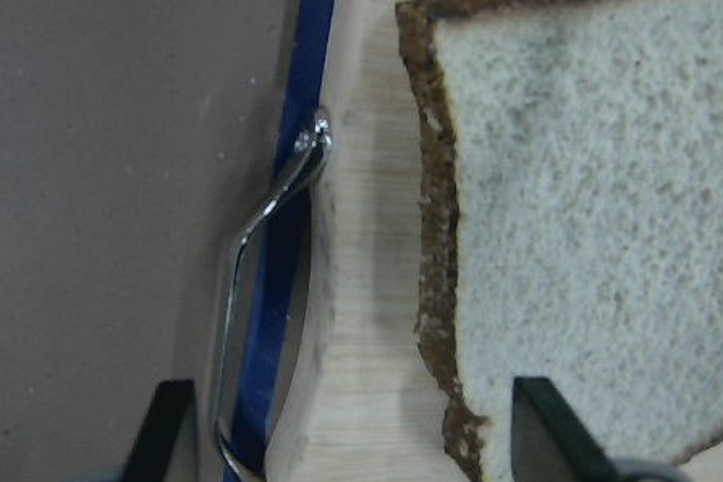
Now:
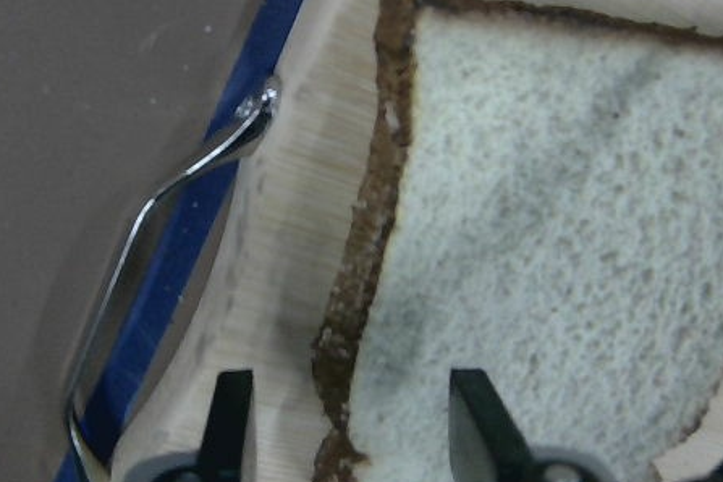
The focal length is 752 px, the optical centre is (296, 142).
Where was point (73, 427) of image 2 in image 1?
[224, 450]
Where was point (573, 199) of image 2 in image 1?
[617, 147]
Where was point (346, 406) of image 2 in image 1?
[457, 379]
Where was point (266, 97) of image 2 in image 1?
[318, 128]
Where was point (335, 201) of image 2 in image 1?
[402, 202]
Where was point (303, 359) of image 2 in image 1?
[409, 346]
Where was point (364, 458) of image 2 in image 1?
[485, 420]
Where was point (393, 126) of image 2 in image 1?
[437, 129]
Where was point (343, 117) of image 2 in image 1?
[390, 128]
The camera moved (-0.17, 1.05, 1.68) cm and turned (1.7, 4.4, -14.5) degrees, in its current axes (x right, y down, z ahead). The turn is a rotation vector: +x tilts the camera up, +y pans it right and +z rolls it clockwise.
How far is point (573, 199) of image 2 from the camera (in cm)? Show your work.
Match in image 1: (617, 147)
Lens distortion: small
Without the rotation = (617, 147) rotated by (-1.7, -4.4, 14.5) degrees = (538, 240)
Disparity in y = 240 - 199 = 41 px
Pixels from centre = 240 - 142 = 98 px
Depth = (focal length · move down - pixels from centre · move ahead) / disparity = (752 · 1.05 - 98 · 1.68) / 41 = (789.6 - 164.64) / 41 = 624.96 / 41 = 15.2 cm
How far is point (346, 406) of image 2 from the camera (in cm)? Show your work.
Match in image 1: (457, 379)
Lens distortion: small
Without the rotation = (457, 379) rotated by (-1.7, -4.4, 14.5) degrees = (333, 427)
Disparity in y = 427 - 406 = 21 px
Pixels from centre = 427 - 142 = 285 px
Depth = (focal length · move down - pixels from centre · move ahead) / disparity = (752 · 1.05 - 285 · 1.68) / 21 = (789.6 - 478.8) / 21 = 310.8 / 21 = 14.8 cm
